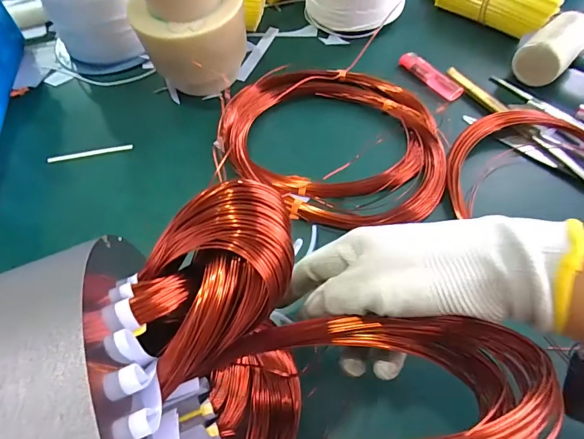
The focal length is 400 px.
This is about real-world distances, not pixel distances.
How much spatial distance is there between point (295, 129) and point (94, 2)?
0.895 feet

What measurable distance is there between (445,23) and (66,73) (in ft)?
1.527

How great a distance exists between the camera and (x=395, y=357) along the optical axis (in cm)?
23.8

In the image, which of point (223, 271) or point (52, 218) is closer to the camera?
point (223, 271)

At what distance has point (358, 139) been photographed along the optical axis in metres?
0.402

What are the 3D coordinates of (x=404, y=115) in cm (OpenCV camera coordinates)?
(11.2, -10.4, 40.2)

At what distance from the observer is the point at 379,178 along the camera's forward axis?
0.375 meters

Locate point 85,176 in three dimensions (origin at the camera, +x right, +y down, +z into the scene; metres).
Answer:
(-0.209, -0.043, 0.406)

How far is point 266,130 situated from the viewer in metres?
0.415

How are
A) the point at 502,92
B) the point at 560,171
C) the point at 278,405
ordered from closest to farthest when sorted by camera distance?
the point at 278,405, the point at 560,171, the point at 502,92

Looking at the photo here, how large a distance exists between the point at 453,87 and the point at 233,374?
0.361m

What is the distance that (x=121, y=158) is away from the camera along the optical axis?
1.368 ft

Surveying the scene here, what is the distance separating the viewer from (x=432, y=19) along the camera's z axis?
495 mm

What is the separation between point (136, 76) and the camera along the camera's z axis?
1.559 ft

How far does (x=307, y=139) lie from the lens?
41.0 centimetres

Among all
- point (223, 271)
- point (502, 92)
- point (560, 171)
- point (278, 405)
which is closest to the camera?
point (223, 271)

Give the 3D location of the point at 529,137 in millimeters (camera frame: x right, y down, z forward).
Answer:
(227, -79, 386)

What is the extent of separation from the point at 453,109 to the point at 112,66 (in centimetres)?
39.7

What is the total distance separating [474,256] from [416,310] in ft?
0.125

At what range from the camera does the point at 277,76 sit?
43.8cm

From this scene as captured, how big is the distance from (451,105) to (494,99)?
4.2 cm

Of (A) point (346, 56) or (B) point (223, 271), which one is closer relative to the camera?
(B) point (223, 271)

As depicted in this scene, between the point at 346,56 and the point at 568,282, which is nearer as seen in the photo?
the point at 568,282
